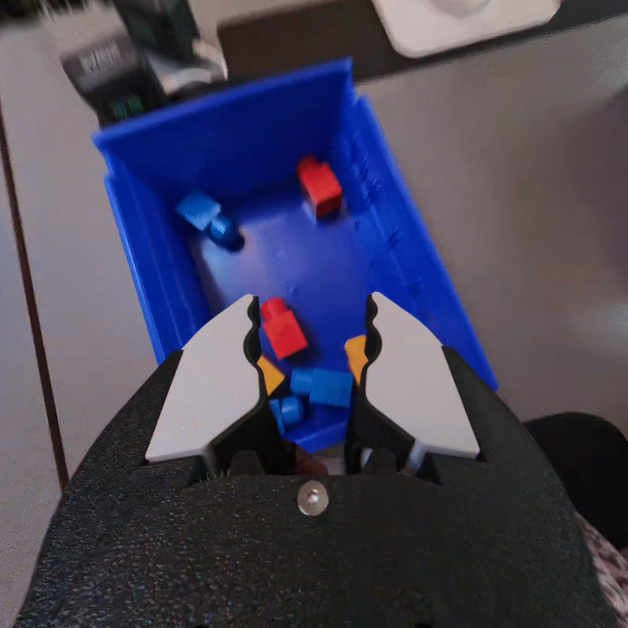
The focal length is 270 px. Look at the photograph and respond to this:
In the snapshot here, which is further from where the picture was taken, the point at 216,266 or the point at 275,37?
the point at 275,37

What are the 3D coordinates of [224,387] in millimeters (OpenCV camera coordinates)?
(-26, 21, 77)

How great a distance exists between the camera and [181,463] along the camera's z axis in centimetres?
5.9

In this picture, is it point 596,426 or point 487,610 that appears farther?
point 596,426

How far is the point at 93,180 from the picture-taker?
0.302m

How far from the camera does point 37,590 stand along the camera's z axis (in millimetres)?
43

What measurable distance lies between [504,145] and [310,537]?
0.431 meters

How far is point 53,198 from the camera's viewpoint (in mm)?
297

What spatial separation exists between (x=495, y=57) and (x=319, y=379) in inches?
17.96

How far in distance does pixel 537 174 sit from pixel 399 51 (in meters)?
0.228

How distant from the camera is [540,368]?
0.936ft

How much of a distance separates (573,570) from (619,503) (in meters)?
0.352

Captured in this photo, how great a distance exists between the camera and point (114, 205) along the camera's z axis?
19.2 centimetres

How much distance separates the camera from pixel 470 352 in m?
0.190

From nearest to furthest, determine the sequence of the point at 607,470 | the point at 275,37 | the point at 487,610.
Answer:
the point at 487,610 → the point at 607,470 → the point at 275,37

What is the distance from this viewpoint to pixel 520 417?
279mm

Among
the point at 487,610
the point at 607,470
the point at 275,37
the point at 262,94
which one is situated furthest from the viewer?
the point at 275,37

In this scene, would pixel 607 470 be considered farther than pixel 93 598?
Yes

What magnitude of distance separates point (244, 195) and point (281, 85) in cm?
11.6

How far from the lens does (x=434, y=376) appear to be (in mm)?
80

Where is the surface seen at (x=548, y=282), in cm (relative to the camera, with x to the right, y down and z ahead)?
(26.2, -3.5, 29.8)

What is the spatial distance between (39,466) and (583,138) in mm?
702

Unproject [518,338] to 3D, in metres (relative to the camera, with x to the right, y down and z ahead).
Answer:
(0.221, 0.027, 0.289)
